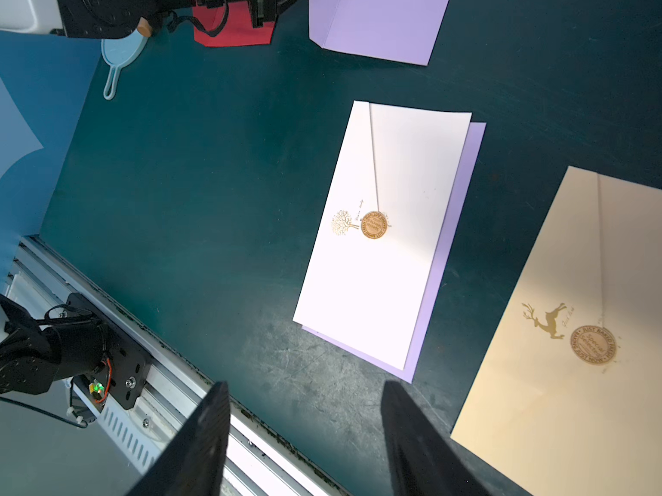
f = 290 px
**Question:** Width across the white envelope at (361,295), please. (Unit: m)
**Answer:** Something like 0.111 metres.

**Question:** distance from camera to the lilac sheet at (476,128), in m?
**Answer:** Maybe 0.261 metres.

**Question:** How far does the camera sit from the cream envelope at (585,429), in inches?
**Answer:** Close to 8.0 inches.

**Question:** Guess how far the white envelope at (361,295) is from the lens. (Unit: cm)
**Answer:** I'd estimate 28.0 centimetres.

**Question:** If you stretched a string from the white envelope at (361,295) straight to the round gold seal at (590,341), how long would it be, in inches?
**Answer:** They're about 6.6 inches apart.

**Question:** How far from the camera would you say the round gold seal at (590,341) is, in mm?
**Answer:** I'd say 210 millimetres.

